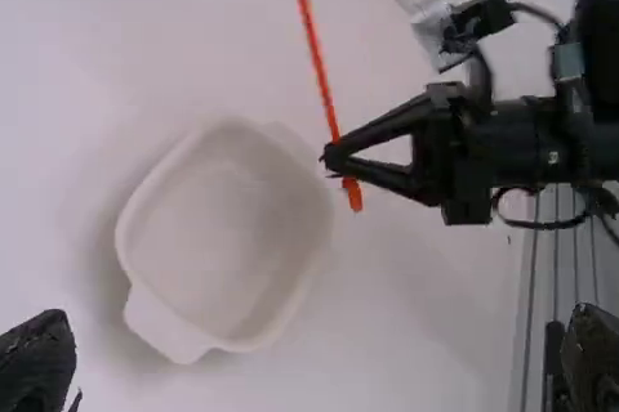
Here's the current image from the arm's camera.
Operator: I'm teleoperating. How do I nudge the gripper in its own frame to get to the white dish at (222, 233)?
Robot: Left 8.1 centimeters, down 17.5 centimeters, forward 27.8 centimeters
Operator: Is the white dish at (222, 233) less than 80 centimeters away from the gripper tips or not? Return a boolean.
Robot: True
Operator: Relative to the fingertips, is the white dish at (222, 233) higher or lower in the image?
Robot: Higher
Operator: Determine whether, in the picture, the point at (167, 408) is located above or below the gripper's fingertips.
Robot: Below
